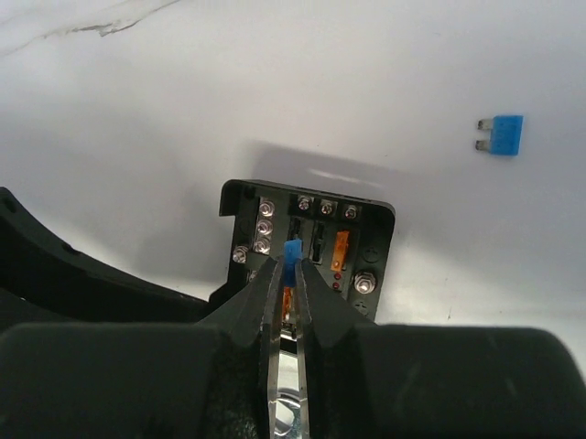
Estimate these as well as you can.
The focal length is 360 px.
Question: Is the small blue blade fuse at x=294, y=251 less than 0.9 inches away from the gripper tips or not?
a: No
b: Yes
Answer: b

